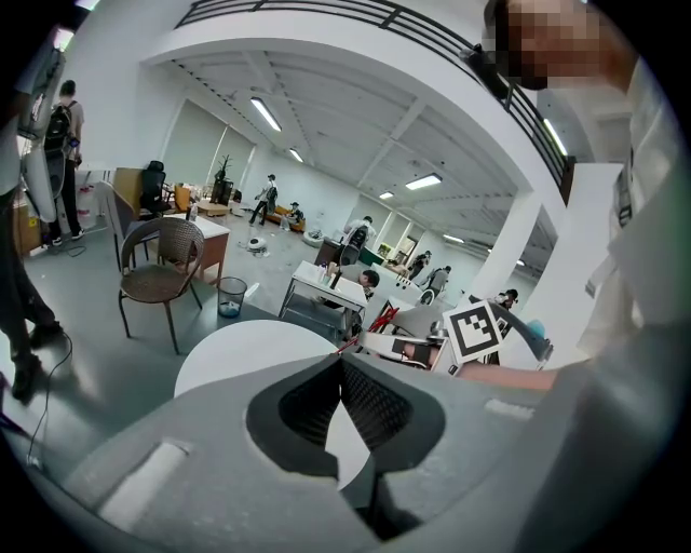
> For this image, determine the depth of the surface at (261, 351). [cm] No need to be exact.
around 42 cm
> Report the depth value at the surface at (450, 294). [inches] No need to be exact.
around 180 in
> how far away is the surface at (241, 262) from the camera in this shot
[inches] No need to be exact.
around 99 in
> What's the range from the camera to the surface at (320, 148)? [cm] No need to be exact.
around 380 cm
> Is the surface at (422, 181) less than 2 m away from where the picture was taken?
no
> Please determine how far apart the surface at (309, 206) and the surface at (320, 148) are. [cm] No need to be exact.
around 182 cm
